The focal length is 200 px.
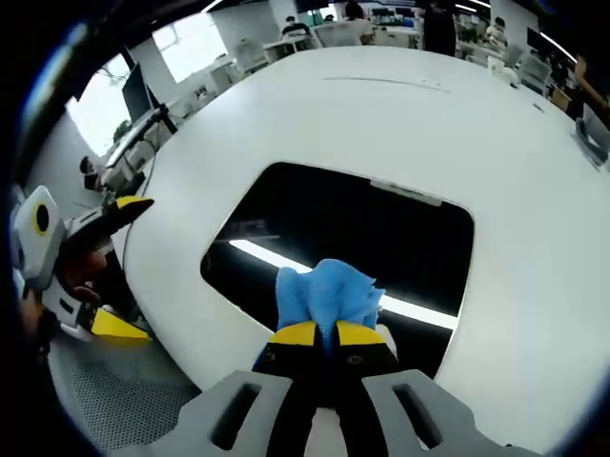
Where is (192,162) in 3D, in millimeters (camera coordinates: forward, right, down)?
(311, -237, -133)

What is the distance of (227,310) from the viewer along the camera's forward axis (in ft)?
0.502

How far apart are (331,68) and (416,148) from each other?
45.5cm

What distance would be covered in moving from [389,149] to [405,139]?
1.29 inches

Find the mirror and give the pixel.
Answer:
[362,228]

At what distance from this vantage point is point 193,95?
310.7cm

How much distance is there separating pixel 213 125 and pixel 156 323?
0.435m

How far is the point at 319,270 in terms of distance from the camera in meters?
0.122

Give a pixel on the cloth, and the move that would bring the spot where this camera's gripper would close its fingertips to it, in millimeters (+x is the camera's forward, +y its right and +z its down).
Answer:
[329,290], offset (-17, -4, -22)

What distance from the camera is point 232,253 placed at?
0.178 meters

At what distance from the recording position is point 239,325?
0.145m

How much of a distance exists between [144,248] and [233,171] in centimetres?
19.2

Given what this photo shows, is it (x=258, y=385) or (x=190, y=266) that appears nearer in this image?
(x=258, y=385)

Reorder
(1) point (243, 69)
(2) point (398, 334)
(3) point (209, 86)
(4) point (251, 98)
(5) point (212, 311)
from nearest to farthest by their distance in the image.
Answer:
(2) point (398, 334) < (5) point (212, 311) < (4) point (251, 98) < (1) point (243, 69) < (3) point (209, 86)

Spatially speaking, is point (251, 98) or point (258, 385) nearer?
point (258, 385)

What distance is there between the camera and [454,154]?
7.30 inches

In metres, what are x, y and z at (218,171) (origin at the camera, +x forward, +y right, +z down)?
(0.263, -0.145, -0.089)

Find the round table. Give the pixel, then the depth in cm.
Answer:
[381, 105], 26.6 cm

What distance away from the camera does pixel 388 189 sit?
0.174 metres

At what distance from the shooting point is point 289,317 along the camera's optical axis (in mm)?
114
